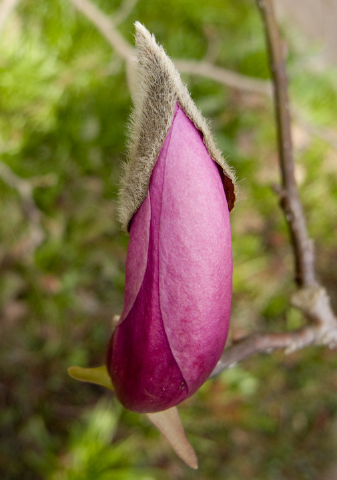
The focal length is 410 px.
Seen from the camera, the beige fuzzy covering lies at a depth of 6.9cm.
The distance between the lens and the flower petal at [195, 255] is 7.3cm.
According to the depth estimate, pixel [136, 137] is 7.3cm from the camera.
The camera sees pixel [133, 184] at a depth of 7.4cm.
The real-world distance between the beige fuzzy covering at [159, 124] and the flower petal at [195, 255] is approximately 2.3cm.
